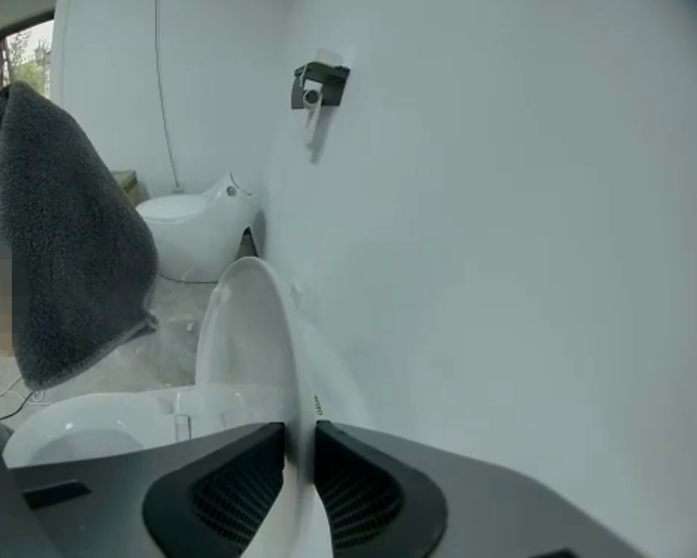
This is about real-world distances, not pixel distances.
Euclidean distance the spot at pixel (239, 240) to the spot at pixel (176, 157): 83.4 cm
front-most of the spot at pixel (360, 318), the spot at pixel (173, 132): the spot at pixel (360, 318)
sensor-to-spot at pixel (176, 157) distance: 118.1 cm
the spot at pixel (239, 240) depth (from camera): 114.0 cm
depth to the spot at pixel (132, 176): 99.2 cm
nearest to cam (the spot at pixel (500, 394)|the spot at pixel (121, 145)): the spot at pixel (500, 394)
